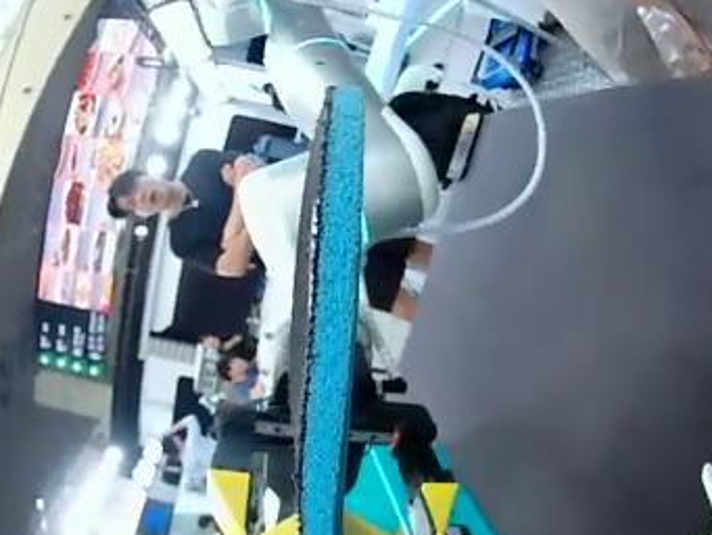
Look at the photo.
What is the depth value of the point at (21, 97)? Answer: 410.7 centimeters.
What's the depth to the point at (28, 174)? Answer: 465.6 centimeters.
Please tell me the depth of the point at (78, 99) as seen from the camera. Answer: 511.8 centimeters.
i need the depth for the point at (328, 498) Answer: 6.9 centimeters.
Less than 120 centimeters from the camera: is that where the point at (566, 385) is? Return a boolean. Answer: True
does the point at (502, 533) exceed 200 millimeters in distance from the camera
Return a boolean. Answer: True
